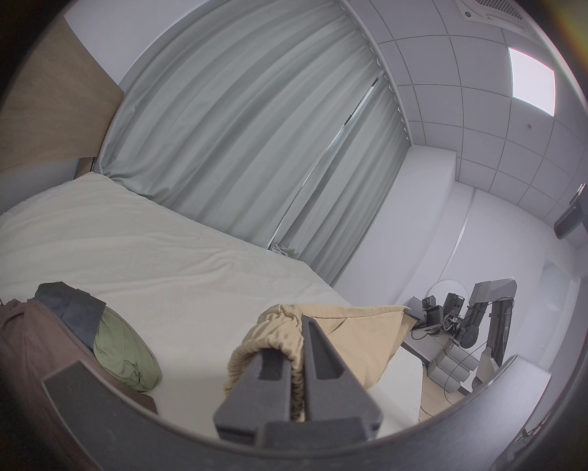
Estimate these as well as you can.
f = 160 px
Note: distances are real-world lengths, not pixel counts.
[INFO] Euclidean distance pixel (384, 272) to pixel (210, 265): 2.14 meters
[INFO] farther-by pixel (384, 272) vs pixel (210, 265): 1.36 meters
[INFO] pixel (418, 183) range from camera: 1.93 meters
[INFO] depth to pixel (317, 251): 1.89 meters
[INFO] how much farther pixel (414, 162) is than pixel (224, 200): 0.97 meters
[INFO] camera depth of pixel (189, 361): 0.22 meters
